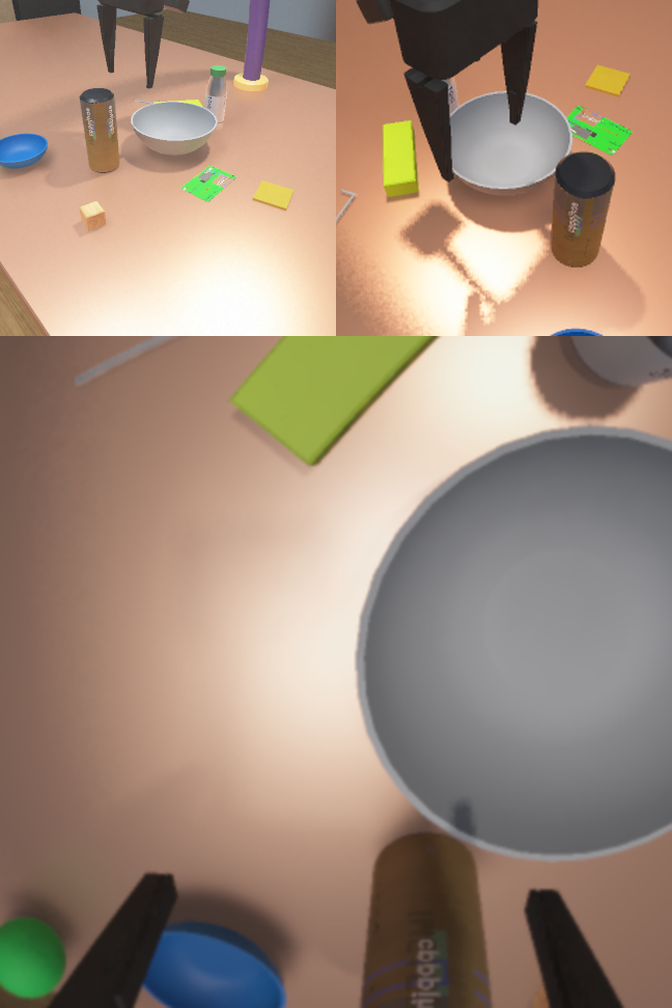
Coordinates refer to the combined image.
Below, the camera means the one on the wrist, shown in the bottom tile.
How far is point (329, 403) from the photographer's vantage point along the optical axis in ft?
0.589

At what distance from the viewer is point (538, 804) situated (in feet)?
0.717

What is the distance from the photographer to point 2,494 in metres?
0.230

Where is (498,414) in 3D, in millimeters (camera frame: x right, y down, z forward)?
(60, -99, 196)

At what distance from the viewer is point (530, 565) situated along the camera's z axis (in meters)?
0.212

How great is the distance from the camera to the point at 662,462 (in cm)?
15.4

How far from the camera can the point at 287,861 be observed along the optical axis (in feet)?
0.943

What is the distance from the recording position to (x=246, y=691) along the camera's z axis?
0.252 meters

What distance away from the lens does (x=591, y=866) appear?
26.7 centimetres

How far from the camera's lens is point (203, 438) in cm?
21.3
